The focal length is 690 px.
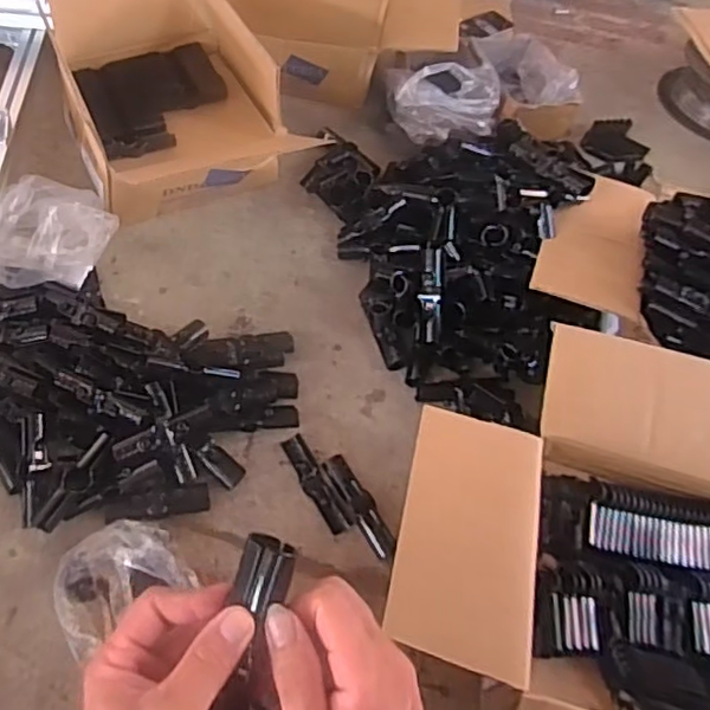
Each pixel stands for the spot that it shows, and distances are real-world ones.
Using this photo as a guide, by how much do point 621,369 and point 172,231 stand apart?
2.142ft

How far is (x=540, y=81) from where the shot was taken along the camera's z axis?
4.521 ft

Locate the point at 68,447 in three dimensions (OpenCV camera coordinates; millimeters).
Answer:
(-378, 119, 873)

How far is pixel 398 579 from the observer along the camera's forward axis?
79.0cm

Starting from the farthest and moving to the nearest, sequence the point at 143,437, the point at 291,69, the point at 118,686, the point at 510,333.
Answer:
the point at 291,69 > the point at 510,333 > the point at 143,437 > the point at 118,686

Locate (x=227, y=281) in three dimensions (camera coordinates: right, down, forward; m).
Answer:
(-0.203, -0.119, 1.051)

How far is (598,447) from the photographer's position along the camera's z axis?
0.92 meters

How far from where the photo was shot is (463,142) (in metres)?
1.12

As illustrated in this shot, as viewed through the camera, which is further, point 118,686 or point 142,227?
point 142,227

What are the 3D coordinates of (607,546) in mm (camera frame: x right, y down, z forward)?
(257, 193, 898)

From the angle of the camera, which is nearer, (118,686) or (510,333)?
(118,686)

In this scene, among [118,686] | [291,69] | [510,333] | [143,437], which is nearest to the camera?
[118,686]

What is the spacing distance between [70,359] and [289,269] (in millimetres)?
373

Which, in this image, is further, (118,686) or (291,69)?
(291,69)

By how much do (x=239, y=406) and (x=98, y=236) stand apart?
1.032 ft

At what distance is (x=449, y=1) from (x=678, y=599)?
3.371ft

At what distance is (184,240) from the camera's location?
107.2 centimetres

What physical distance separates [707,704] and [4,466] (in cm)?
78.0

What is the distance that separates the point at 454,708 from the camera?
2.875ft

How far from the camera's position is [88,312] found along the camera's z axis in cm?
92.0

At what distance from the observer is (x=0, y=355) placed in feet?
2.91

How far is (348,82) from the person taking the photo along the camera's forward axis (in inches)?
49.07

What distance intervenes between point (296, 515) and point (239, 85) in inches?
28.20
